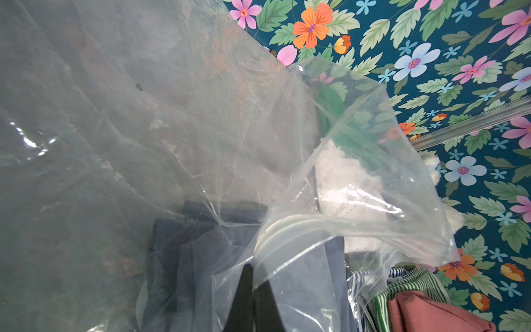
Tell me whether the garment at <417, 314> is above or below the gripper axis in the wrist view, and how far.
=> 18.6cm down
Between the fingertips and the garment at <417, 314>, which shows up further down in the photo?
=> The garment at <417, 314>
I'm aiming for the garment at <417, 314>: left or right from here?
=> Right
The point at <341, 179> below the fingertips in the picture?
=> No
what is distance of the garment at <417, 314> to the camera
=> 24.5cm
